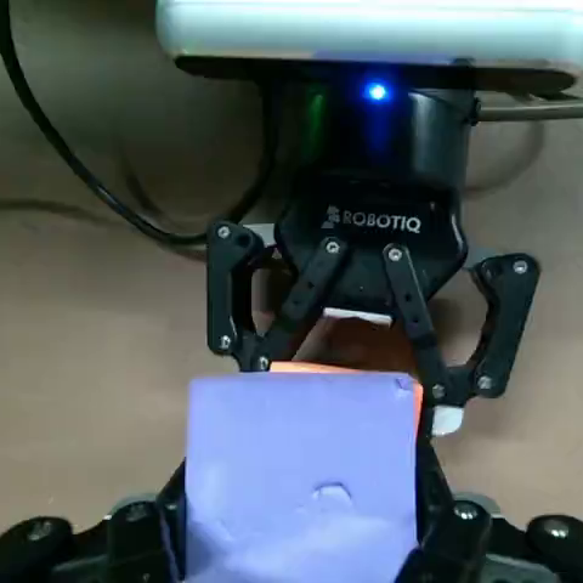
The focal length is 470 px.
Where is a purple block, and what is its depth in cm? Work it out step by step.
Position in the image: (300, 460)
Endpoints: (186, 477), (413, 477)
Size in the image = 413 - 186 = 227 px
Actual size ~ 5.8 cm
Depth = focal length * actual size / size in the image = 470 * 5.8 / 227 = 12.0 cm
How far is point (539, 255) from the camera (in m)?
0.243
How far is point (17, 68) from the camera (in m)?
0.268
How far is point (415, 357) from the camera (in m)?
0.169
